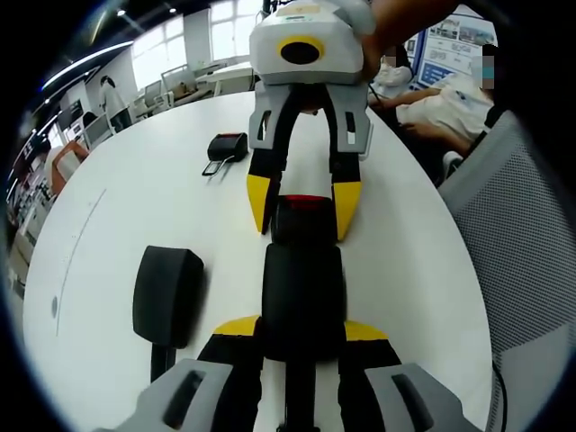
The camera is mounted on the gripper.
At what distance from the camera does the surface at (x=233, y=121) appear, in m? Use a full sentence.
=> From the lens, the surface at (x=233, y=121) is about 0.313 metres away.
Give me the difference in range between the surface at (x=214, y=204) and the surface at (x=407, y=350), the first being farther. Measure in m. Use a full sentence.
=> From the camera, the surface at (x=214, y=204) is more distant than the surface at (x=407, y=350) by 0.076 metres.
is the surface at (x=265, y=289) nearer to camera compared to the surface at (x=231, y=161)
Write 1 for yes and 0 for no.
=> 1
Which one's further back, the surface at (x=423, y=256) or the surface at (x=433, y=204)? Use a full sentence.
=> Comparing the surface at (x=433, y=204) and the surface at (x=423, y=256), the more distant object is the surface at (x=433, y=204).
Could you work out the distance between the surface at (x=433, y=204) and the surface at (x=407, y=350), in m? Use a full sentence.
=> The Euclidean distance from the surface at (x=433, y=204) to the surface at (x=407, y=350) measures 0.175 metres.
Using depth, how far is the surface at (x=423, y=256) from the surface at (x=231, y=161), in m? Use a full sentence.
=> The direct distance between the surface at (x=423, y=256) and the surface at (x=231, y=161) works out to 0.245 metres.
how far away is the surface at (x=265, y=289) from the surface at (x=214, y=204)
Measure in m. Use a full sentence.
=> The surface at (x=214, y=204) and the surface at (x=265, y=289) are 0.114 metres apart.
